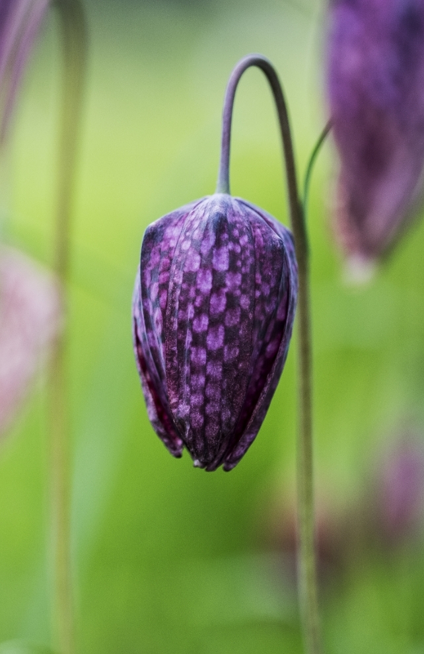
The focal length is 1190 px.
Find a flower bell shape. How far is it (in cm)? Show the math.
Pixel: (212, 324)
Edges: (202, 467), (224, 193)
Size in pixels = √((224 − 202)² + (467 − 193)²) = 275 px
True size ≈ 3.8 cm
Distance = focal length × true size ÷ size in pixels = 1190 × 3.8 ÷ 275 = 16.4 cm
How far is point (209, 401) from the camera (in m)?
0.162
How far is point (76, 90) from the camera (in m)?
0.234
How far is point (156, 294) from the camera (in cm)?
16.7
